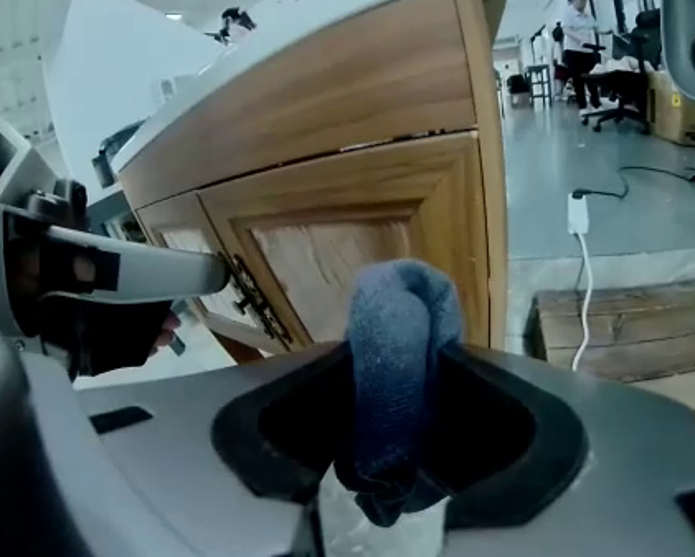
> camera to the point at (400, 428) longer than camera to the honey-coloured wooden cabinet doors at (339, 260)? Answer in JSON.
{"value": false}
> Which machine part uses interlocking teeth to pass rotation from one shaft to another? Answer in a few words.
A gear
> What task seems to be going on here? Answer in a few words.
Handling a piece of fabric
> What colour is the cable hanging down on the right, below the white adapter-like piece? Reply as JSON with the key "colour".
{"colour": "white"}
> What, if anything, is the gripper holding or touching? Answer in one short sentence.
The gripper is holding a folded blue cloth item.
